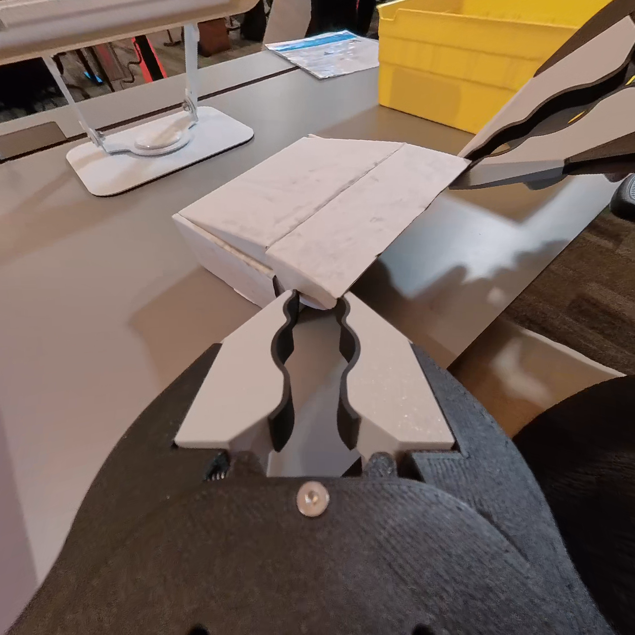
[INFO] viewer distance to the surface at column 205, row 594: 4.0 cm
[INFO] the surface at column 556, row 238 distance from lens: 23.7 cm
[INFO] the surface at column 596, row 375 depth (from camera): 24.9 cm
[INFO] distance camera to the surface at column 3, row 573: 12.9 cm
[INFO] estimated depth of the surface at column 408, row 202: 16.0 cm
[INFO] distance the surface at column 556, row 238 to the surface at column 596, row 375: 13.4 cm
[INFO] Distance (the surface at column 3, row 573, the surface at column 355, row 117): 54.6 cm
